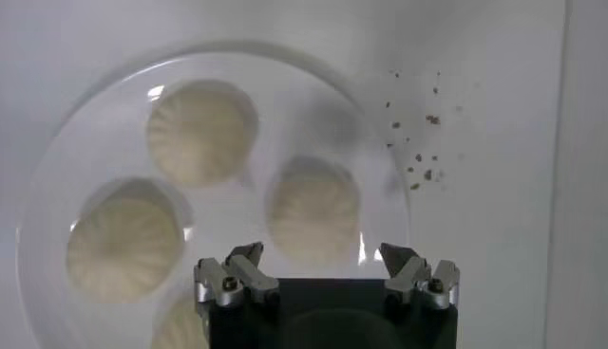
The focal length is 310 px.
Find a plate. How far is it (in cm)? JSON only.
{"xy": [85, 152], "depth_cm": 25.0}
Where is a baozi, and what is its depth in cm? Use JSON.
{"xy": [313, 213], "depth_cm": 29.5}
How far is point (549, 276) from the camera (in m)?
0.346
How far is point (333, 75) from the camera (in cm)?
30.0
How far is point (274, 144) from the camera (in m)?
0.285
